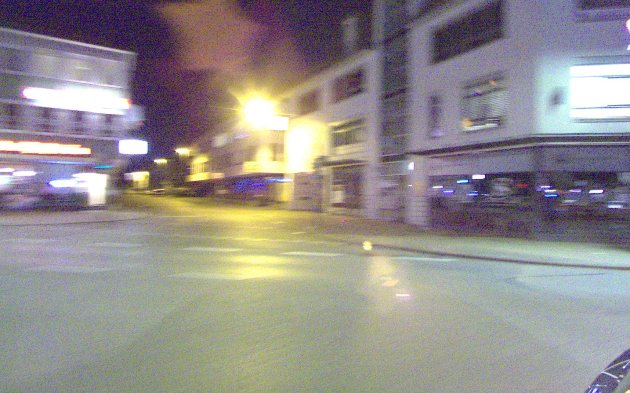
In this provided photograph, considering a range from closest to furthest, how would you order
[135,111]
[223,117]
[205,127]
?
[135,111] < [223,117] < [205,127]

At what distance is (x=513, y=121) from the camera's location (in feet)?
46.5

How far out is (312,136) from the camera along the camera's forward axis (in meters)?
28.4

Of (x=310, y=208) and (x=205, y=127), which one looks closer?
(x=310, y=208)

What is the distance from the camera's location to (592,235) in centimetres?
1292

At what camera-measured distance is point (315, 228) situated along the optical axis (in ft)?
53.2

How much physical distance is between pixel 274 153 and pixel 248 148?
447cm

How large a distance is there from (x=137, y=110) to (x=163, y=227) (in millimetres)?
15339

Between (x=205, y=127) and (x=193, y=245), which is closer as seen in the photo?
(x=193, y=245)

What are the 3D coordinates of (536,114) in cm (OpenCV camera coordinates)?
(824, -294, 1339)

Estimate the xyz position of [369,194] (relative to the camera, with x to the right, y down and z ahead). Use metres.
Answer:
(3.32, -0.13, 22.11)

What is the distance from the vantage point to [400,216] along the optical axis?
22.3 metres

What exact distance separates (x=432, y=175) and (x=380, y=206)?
162 inches

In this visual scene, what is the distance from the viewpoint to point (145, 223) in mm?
18232

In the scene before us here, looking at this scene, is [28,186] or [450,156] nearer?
[450,156]

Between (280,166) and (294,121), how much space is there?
28.4 ft

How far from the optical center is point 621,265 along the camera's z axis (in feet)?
29.0

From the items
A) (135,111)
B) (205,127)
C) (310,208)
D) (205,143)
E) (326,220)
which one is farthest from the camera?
(205,127)

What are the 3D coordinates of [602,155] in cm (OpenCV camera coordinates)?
(1031, -143, 1288)

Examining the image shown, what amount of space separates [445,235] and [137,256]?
35.0ft

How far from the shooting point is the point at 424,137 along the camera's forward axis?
18.3 metres

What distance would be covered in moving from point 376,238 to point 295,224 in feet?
22.7

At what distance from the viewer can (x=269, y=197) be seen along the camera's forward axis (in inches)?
1541
